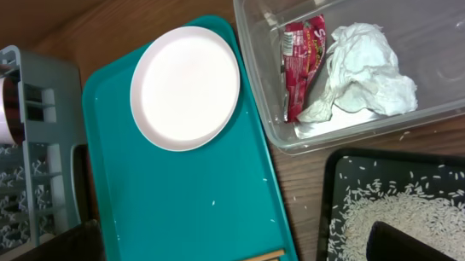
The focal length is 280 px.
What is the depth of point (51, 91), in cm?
46.4
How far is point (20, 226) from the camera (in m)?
0.514
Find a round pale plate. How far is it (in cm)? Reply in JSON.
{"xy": [186, 78], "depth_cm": 42.6}
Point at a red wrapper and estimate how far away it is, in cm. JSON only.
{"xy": [303, 41], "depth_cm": 35.0}
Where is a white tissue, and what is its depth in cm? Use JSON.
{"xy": [366, 84], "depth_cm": 30.6}
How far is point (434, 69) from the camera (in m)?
0.306
